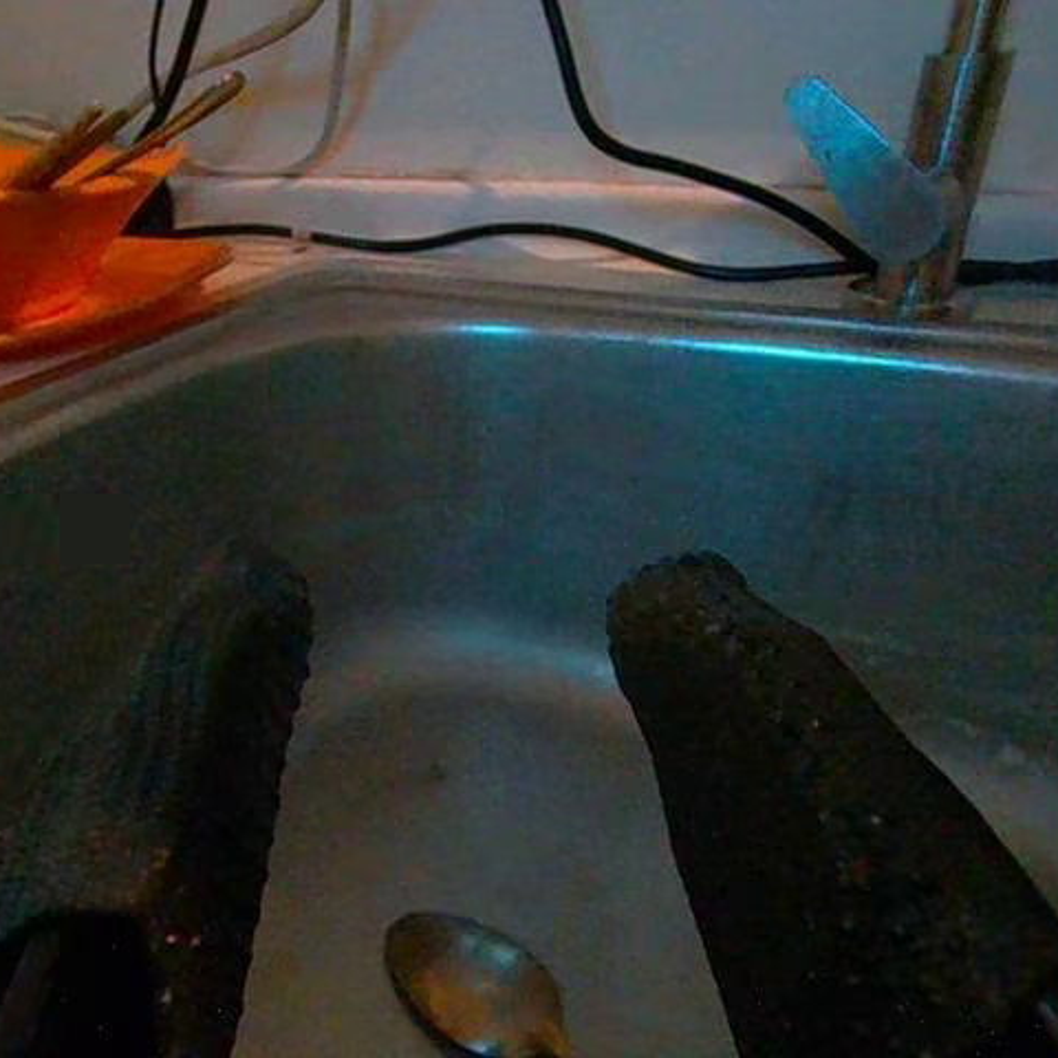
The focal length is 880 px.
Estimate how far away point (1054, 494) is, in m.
0.290
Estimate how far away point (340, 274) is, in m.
0.421
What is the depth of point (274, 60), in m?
0.468
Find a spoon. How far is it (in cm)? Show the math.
Position in the image: (472, 988)
Opposite edges: (391, 984), (556, 984)
Size in the image = 556 - 391 = 165 px
Physical size: about 5.6 cm
Depth = focal length * physical size / size in the image = 880 * 5.6 / 165 = 29.9 cm
